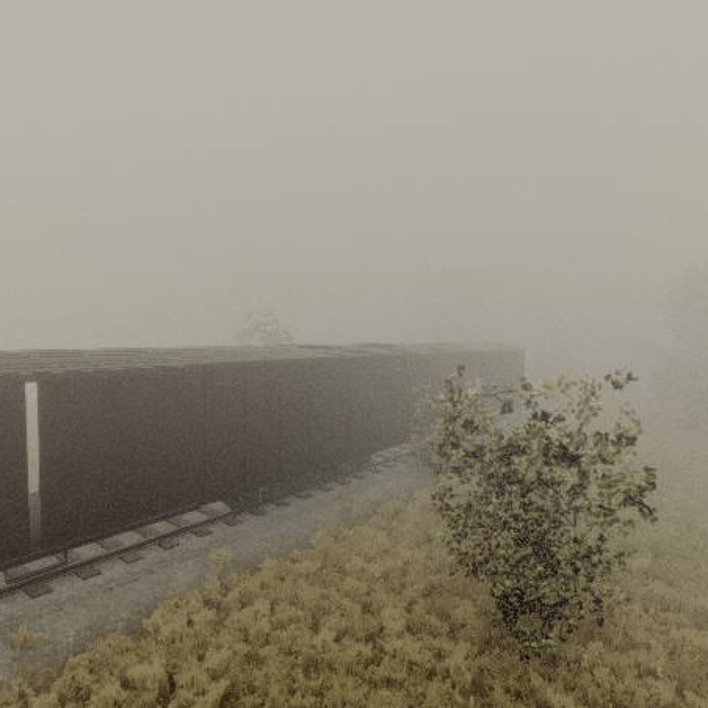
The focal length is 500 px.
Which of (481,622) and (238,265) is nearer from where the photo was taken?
(481,622)

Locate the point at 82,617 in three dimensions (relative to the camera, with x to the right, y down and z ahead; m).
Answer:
(-5.48, 5.33, 9.58)

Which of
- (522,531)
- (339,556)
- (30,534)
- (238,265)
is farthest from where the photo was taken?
(238,265)

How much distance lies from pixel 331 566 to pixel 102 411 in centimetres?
700

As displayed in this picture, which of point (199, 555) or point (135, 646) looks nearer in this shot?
point (135, 646)

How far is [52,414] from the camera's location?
945 cm

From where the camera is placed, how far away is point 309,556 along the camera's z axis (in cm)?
1325

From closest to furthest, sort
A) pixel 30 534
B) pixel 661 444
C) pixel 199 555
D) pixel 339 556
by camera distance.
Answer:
pixel 30 534 → pixel 199 555 → pixel 339 556 → pixel 661 444

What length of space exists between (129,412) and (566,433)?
29.6ft

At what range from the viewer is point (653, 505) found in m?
18.5

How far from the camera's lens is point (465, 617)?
35.8 ft

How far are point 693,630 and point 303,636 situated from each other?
844cm

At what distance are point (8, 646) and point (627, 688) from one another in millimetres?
11226

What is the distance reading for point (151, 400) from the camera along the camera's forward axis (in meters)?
11.1

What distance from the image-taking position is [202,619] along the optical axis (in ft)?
33.1

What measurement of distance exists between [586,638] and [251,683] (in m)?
6.92

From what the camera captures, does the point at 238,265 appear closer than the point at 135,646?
No

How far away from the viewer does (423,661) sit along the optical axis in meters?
9.41

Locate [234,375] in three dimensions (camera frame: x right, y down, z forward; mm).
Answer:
(-3194, 592, 13039)

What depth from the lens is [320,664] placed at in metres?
9.37

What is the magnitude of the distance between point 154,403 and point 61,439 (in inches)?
82.7
